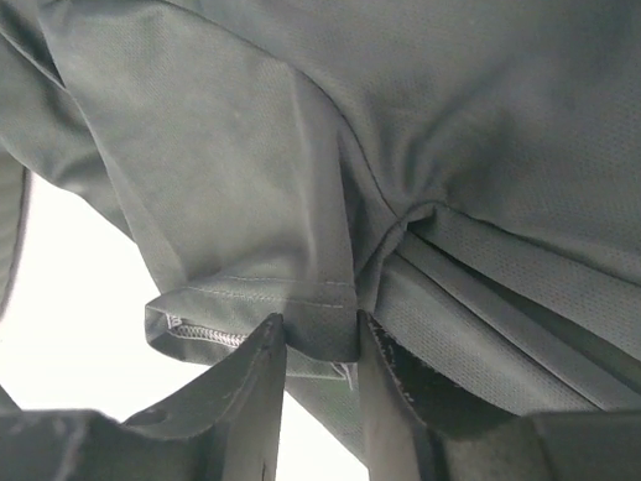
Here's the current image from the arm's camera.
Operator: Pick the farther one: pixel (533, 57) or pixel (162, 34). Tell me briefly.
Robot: Of pixel (533, 57) and pixel (162, 34), the one sitting further away is pixel (162, 34).
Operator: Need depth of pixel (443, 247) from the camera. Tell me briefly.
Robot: The estimated depth of pixel (443, 247) from the camera is 167 mm.
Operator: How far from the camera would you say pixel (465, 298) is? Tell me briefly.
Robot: The z-distance from the camera to pixel (465, 298) is 167 mm.
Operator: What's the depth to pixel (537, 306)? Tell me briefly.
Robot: Along the camera's viewing axis, pixel (537, 306) is 159 mm out.
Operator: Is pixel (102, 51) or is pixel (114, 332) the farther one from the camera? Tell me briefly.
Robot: Given pixel (102, 51) and pixel (114, 332), the farther one from the lens is pixel (114, 332).
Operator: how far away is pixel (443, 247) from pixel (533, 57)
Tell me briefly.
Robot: distance from pixel (533, 57) to pixel (443, 247) is roughly 64 mm
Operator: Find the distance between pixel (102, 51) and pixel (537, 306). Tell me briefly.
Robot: In the real scene, pixel (102, 51) and pixel (537, 306) are separated by 183 mm, point to point.
